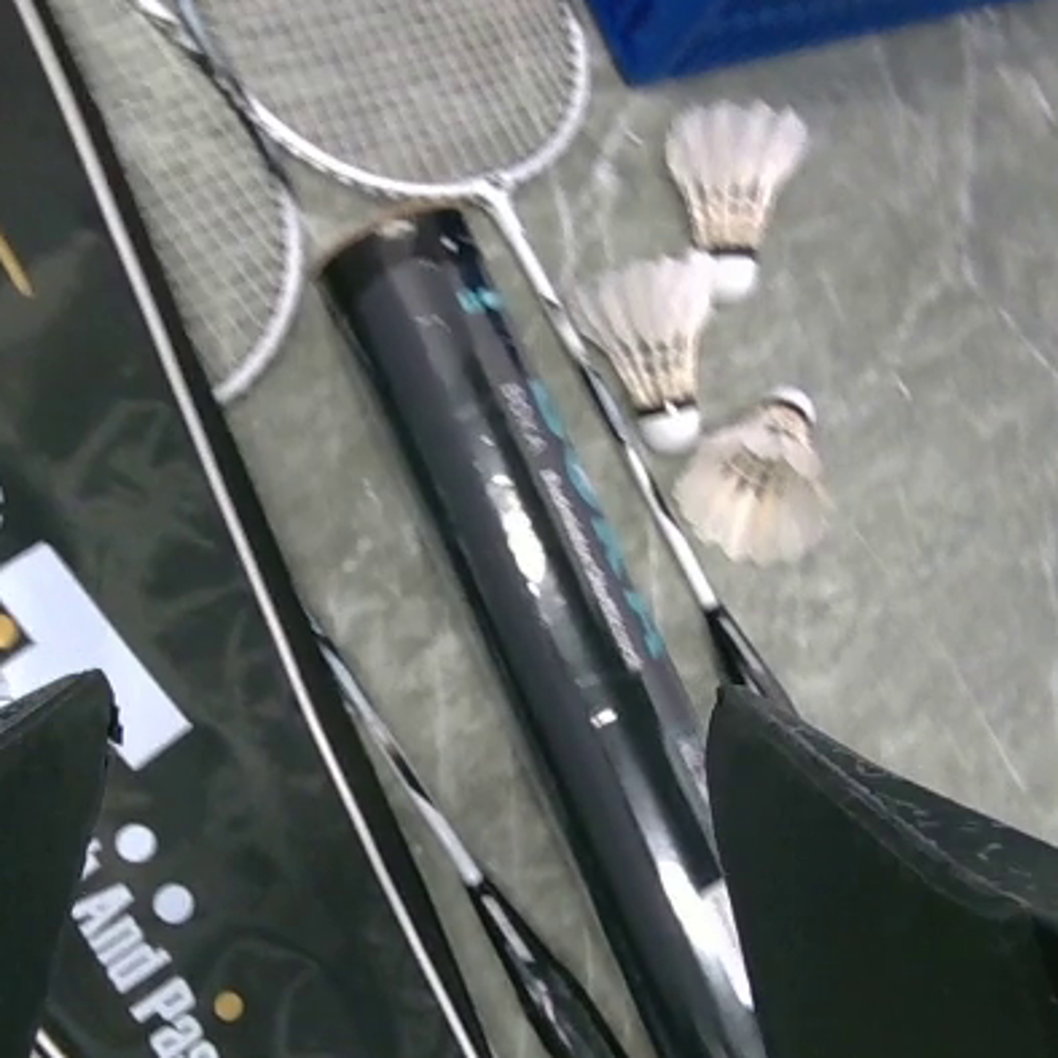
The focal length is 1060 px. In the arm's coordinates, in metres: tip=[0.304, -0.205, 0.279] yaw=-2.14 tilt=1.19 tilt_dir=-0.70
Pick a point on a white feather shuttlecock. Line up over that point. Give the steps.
White feather shuttlecock: at (645, 310)
Going straight down, the gripper lands at: (221, 808)
Offset right in the image ≈ 0.156 m
Offset up in the image ≈ 0.208 m
Image right, in the arm's axes = (cos(yaw), sin(yaw)) = (cos(-2.14), sin(-2.14)) = (-0.539, -0.842)
Image up, in the arm's axes = (-sin(yaw), cos(yaw)) = (0.842, -0.539)
Move = offset right * image right + offset up * image up = 0.156 * (-0.539, -0.842) + 0.208 * (0.842, -0.539) = (0.091, -0.243) m
Target = tip + move = (0.304, -0.205) + (0.091, -0.243) = (0.395, -0.448) m
Distance to move = sqrt(0.091^2 + (-0.243)^2) = 0.259 m
Lined up to begin with (within 0.02 m)? 0.259 >= 0.02, so no
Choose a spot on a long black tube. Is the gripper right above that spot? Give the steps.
Long black tube: at (597, 691)
Going straight down, the gripper lands at: (221, 808)
Offset right in the image ≈ 0.126 m
Offset up in the image ≈ 0.044 m
Image right, in the arm's axes = (cos(yaw), sin(yaw)) = (cos(-2.14), sin(-2.14)) = (-0.539, -0.842)
Image up, in the arm's axes = (-sin(yaw), cos(yaw)) = (0.842, -0.539)
Move = offset right * image right + offset up * image up = 0.126 * (-0.539, -0.842) + 0.044 * (0.842, -0.539) = (-0.031, -0.130) m
Target = tip + move = (0.304, -0.205) + (-0.031, -0.130) = (0.273, -0.335) m
Distance to move = sqrt((-0.031)^2 + (-0.130)^2) = 0.134 m
Lined up (within 0.02 m)? 0.134 >= 0.02, so no
